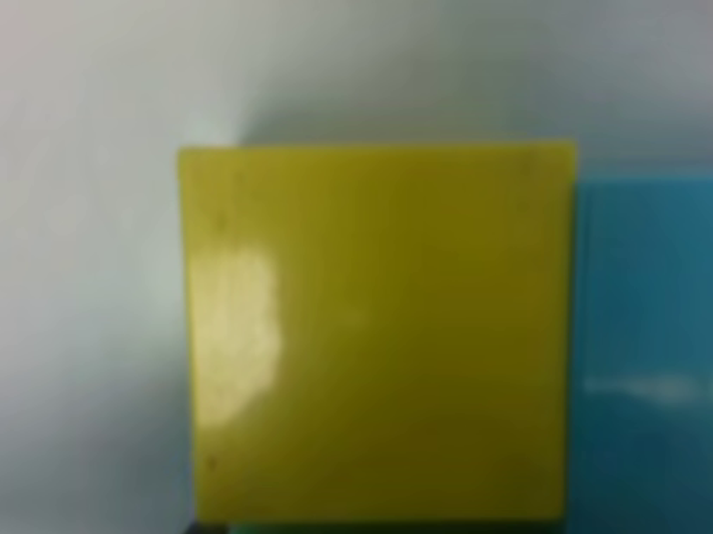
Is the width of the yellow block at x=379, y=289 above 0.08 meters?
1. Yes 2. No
2
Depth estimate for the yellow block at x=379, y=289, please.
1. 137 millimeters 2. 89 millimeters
2
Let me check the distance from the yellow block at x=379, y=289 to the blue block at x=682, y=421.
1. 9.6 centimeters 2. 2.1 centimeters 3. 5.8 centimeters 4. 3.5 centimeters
4
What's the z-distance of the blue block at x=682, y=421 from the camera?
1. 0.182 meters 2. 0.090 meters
2
